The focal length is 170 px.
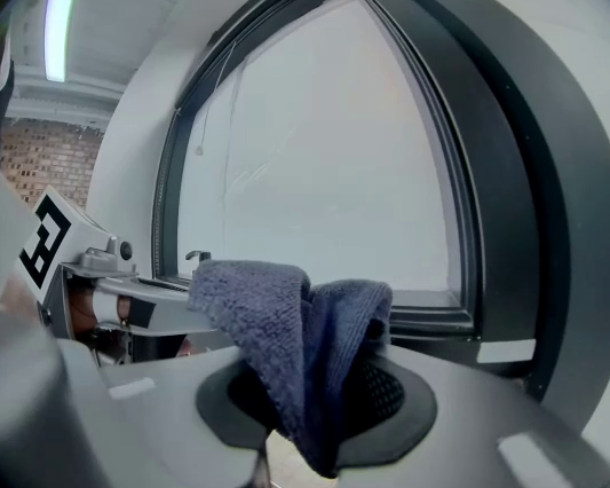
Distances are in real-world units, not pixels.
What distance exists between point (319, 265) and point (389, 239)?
90 mm

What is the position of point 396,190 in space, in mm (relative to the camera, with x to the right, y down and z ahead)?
(94, -57, 163)

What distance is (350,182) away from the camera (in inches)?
7.68

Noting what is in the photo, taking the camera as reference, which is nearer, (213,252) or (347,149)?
(347,149)

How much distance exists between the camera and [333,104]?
0.702ft

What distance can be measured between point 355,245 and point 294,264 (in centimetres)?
9.2

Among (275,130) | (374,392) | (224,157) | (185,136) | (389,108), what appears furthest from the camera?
(185,136)

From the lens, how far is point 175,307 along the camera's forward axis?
4.02 inches

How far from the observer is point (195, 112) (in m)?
0.651

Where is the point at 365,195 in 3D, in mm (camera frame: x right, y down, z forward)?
(67, -55, 184)

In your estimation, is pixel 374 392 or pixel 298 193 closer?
pixel 374 392

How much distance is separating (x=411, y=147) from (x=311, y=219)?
0.146 m

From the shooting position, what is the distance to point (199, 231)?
45.6 centimetres

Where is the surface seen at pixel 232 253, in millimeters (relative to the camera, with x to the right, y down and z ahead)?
(-146, 19, 338)

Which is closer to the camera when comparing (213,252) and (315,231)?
(315,231)

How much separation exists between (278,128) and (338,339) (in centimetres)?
33.0

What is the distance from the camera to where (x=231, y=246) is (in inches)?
13.47

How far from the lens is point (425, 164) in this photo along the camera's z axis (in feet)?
0.473

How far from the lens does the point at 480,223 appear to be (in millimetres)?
69

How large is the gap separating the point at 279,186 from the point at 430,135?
21.2 centimetres

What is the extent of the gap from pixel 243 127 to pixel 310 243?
0.335 meters

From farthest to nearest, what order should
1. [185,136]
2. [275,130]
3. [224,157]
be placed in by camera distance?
[185,136] → [224,157] → [275,130]

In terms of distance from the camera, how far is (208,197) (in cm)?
43.0
